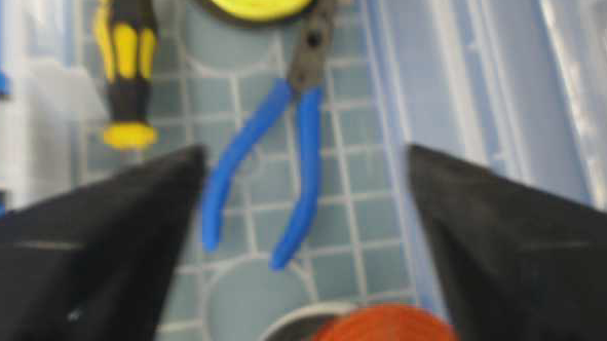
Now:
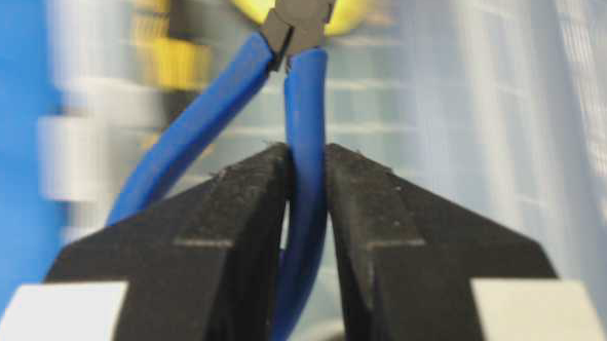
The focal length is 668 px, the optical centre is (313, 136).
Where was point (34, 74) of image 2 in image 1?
out of view
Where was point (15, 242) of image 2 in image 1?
out of view
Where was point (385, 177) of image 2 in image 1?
on the gripper
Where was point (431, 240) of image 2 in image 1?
on the gripper
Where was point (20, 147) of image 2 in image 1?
out of view
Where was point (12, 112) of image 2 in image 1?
out of view
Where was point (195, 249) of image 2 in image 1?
on the gripper
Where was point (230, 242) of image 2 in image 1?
on the gripper
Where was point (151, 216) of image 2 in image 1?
on the gripper
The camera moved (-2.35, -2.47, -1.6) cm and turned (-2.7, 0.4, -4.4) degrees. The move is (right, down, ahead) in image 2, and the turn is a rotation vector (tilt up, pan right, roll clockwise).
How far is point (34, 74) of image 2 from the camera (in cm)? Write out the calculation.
Match in image 1: out of view, so can't triangulate
Depth ≈ 34.8 cm
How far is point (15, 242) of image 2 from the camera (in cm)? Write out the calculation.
Match in image 1: out of view, so can't triangulate
Depth ≈ 32.8 cm
